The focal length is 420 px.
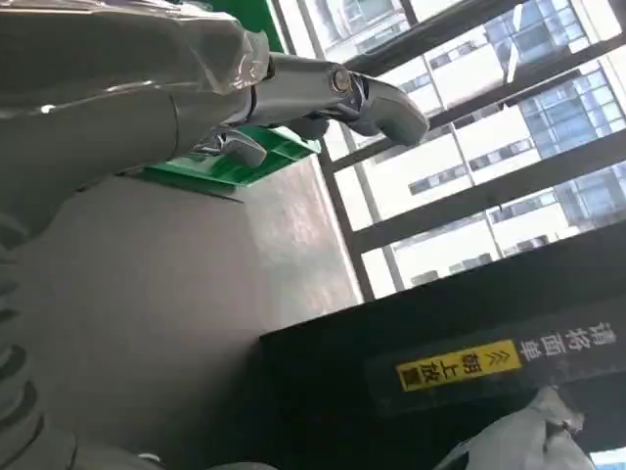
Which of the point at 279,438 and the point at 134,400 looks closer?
the point at 134,400

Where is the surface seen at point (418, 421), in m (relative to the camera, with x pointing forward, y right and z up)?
(0.333, 0.085, -0.150)

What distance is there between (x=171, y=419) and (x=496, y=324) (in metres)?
0.241

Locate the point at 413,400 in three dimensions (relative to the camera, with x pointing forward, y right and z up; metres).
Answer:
(0.336, 0.081, -0.134)

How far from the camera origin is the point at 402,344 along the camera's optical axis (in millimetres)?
343

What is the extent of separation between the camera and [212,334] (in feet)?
1.149

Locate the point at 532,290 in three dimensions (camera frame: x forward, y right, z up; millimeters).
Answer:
(305, 162, -41)

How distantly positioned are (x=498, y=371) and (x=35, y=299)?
1.000ft

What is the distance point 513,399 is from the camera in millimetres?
305

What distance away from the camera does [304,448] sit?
1.226ft

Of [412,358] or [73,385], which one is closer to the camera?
[73,385]

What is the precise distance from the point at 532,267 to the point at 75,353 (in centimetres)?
30.4

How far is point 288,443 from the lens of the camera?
377 mm

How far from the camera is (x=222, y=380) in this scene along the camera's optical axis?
34.0 cm

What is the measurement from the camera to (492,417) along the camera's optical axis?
0.310 metres

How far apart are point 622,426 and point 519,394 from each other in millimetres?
65

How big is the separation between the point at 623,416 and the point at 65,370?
347mm

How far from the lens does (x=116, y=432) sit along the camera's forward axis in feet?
0.763

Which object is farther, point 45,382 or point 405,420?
point 405,420

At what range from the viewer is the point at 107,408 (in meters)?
0.231

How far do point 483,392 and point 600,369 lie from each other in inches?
3.16
